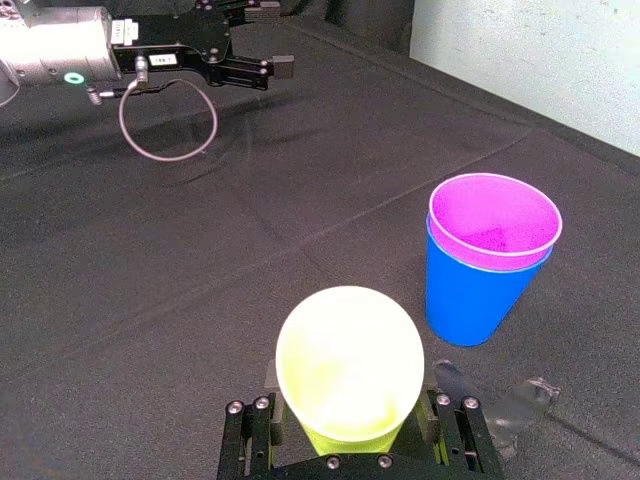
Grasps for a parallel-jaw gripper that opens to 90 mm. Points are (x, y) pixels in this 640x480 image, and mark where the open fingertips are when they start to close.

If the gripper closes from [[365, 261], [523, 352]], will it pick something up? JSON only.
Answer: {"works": false, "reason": "slips"}

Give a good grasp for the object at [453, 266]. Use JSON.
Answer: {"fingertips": [[406, 227], [564, 273]]}

